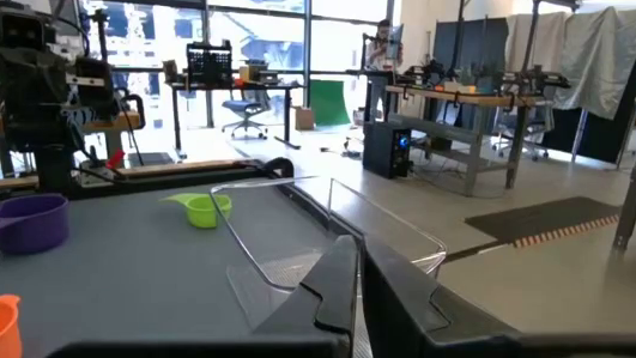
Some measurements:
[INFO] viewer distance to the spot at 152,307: 37.9 centimetres
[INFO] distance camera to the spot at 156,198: 67.4 centimetres
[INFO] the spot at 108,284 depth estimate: 41.5 centimetres
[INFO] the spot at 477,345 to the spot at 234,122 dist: 532.2 centimetres
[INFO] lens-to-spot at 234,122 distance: 519.4 centimetres
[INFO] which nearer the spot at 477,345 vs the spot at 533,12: the spot at 477,345
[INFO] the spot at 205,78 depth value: 437.1 centimetres
